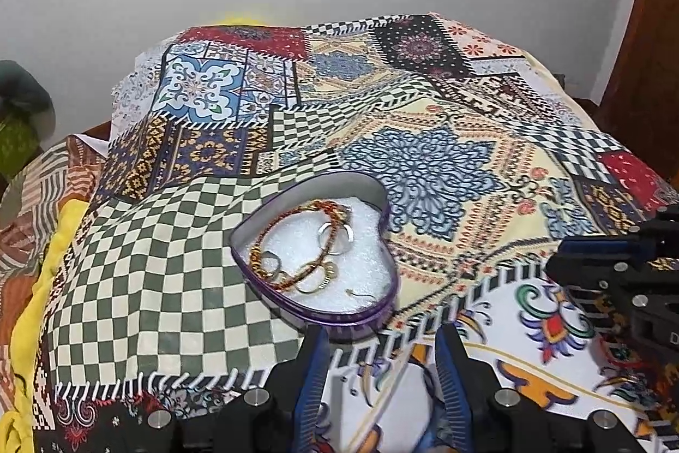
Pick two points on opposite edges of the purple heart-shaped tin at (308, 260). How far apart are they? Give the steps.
True size ≈ 8.4 cm
Endpoints: (239, 268), (389, 251)
Size in pixels = sqrt((389 - 239)^2 + (268 - 251)^2) = 151 px
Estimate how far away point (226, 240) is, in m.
0.216
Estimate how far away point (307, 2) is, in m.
0.996
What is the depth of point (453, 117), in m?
0.296
